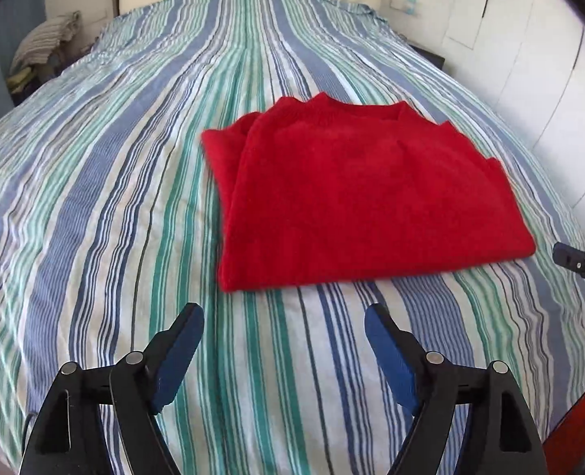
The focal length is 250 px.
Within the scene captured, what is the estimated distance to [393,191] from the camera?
20.9cm

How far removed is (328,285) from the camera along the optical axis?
17.4cm

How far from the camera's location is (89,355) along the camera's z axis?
4.67 inches

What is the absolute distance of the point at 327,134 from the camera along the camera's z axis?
0.795 ft

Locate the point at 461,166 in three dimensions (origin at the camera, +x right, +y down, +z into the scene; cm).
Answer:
(21.3, -8.9, 25.3)

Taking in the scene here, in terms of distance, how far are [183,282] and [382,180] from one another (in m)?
0.187

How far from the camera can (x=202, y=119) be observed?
0.277 meters

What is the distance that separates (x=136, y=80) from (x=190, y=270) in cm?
48.6

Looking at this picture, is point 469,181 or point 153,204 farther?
point 469,181

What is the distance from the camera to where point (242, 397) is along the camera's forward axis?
0.126 meters

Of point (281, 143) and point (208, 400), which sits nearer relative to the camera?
point (208, 400)

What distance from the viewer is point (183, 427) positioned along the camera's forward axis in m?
0.109

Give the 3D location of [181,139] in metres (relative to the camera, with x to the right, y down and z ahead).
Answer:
(-0.127, -0.114, 0.253)

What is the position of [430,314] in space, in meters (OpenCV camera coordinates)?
(0.104, 0.057, 0.162)

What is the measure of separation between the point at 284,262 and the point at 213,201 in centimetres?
8.5

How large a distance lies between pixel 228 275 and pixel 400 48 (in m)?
1.133

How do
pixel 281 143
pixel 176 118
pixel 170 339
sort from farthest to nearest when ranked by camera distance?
pixel 176 118 → pixel 281 143 → pixel 170 339

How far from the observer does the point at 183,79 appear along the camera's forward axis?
0.367m

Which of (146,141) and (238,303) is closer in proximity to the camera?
(238,303)

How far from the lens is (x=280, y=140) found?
23.2cm

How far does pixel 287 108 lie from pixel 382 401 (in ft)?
0.978

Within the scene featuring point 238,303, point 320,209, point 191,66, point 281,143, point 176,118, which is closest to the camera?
point 238,303

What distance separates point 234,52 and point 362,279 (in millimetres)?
628
